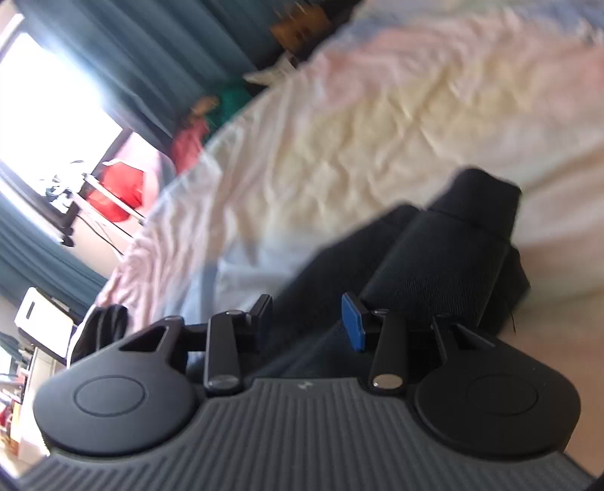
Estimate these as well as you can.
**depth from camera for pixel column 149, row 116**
118.4 cm.

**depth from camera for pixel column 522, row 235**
14.7 cm.

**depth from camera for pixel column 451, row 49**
30.0 cm.

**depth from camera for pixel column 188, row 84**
129.5 cm.

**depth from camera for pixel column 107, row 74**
99.1 cm.

